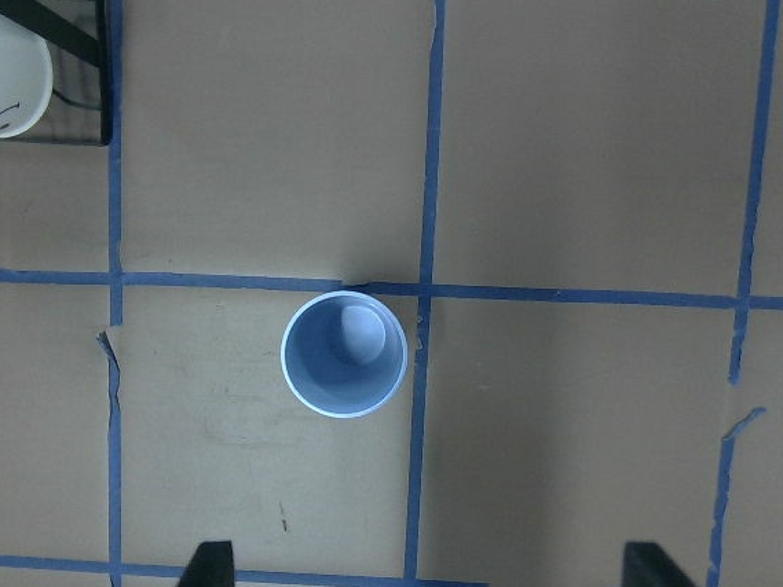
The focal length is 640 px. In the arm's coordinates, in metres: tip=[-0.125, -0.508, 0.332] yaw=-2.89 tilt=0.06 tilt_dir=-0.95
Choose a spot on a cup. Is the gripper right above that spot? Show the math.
Cup: pixel (344, 342)
Going straight down, the gripper lands at: (403, 377)
Gap right in the picture ≈ -0.044 m
Gap up in the picture ≈ 0.029 m
Picture right, in the arm's axes = (cos(yaw), sin(yaw)) = (cos(-2.89), sin(-2.89)) = (-0.969, -0.249)
Picture up, in the arm's axes = (-sin(yaw), cos(yaw)) = (0.249, -0.969)
Move = gap right × picture right + gap up × picture up = -0.044 × (-0.969, -0.249) + 0.029 × (0.249, -0.969) = (0.050, -0.017) m
New position = tip + move = (-0.125, -0.508) + (0.050, -0.017) = (-0.075, -0.525) m
Length of the move = √(0.050² + (-0.017)²) = 0.053 m
Lined up (within 0.02 m)? 0.053 ≥ 0.02, so no
